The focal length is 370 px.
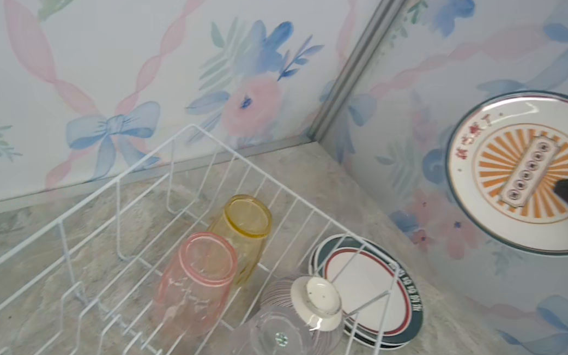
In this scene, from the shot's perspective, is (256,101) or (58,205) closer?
(58,205)

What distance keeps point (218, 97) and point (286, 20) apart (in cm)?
15.3

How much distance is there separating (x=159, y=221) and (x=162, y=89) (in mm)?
179

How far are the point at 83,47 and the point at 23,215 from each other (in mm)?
210

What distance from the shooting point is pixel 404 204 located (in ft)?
2.690

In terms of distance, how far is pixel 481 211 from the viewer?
46.2cm

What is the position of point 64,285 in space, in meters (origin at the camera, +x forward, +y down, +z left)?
(0.380, 0.118, 0.258)

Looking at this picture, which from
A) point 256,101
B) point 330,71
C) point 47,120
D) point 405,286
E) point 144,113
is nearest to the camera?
point 47,120

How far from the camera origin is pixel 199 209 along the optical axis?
0.565 metres

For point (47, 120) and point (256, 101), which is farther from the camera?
point (256, 101)

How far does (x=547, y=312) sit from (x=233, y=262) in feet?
1.945

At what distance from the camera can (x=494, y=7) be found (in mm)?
684

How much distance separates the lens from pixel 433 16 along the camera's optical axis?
2.429 feet

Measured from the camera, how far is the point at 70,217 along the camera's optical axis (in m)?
0.444

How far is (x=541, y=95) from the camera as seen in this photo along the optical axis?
1.609 feet

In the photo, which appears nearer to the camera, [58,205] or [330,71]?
[58,205]

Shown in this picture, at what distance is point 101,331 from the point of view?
1.202 feet

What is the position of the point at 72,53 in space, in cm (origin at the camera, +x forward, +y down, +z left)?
(40.0, -13.4, 24.4)

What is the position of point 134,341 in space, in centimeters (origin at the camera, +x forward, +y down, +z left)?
(36.4, 16.9, 16.4)

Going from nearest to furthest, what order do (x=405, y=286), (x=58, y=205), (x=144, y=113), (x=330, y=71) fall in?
(x=58, y=205)
(x=144, y=113)
(x=405, y=286)
(x=330, y=71)

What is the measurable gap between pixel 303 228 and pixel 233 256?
0.919ft

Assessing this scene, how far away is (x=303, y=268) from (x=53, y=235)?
36.8cm

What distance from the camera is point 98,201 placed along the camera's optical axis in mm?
485
